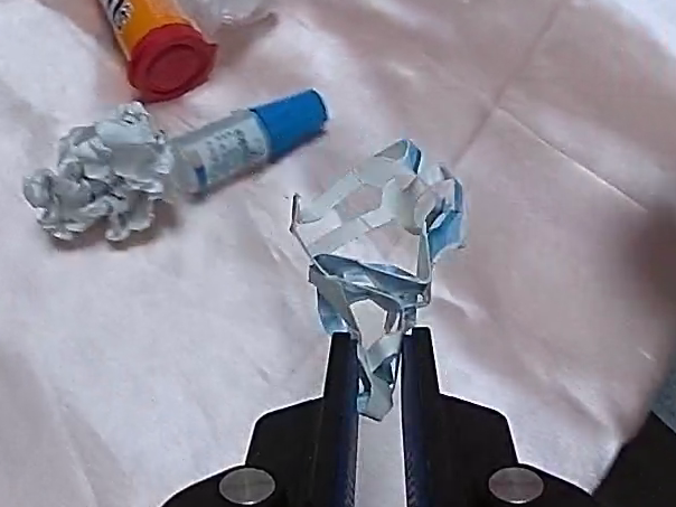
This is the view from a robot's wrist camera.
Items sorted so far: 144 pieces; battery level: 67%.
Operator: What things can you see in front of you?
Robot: I can see a tangled pale blue and white strip, a crumpled whitish wad, a small clear tube with a blue cap, and part of an orange container with a red end, all on a pale pinkish sheet.
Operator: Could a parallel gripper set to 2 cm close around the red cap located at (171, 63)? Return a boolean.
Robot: False
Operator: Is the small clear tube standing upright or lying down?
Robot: Lying on its side
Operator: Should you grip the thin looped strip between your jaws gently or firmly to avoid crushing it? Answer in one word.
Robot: Gently
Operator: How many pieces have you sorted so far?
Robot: I have sorted 144 pieces so far.
